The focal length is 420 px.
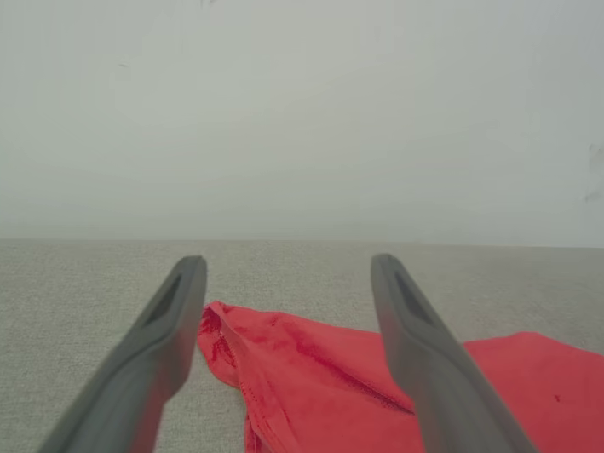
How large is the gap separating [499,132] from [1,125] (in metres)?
0.750

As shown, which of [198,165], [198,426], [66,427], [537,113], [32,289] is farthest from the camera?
[537,113]

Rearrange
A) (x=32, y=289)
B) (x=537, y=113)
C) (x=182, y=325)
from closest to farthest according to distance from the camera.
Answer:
1. (x=182, y=325)
2. (x=32, y=289)
3. (x=537, y=113)

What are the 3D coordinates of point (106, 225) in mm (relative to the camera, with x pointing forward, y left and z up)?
(640, 301, 2)

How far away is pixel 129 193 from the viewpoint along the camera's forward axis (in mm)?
624

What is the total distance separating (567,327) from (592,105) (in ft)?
1.707

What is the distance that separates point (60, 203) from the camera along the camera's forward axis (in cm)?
61.2

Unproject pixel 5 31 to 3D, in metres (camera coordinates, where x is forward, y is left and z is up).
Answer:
(0.506, 0.364, 0.240)

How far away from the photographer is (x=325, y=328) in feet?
1.032

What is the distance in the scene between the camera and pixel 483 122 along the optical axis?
0.687 m

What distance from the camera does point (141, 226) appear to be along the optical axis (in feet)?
2.136

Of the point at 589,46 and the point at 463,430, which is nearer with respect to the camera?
the point at 463,430

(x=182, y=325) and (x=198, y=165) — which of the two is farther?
(x=198, y=165)

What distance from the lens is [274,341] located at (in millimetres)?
302

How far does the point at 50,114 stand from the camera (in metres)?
0.557

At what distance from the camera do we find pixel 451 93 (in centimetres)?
65.5

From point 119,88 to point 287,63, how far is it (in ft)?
0.751

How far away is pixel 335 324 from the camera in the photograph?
1.126 feet

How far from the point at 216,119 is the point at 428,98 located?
0.325m

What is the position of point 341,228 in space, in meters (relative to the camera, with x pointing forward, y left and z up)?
(0.721, -0.067, -0.004)

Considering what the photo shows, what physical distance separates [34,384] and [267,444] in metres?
0.158

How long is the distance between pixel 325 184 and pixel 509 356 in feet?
1.435

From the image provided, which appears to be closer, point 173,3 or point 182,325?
point 182,325
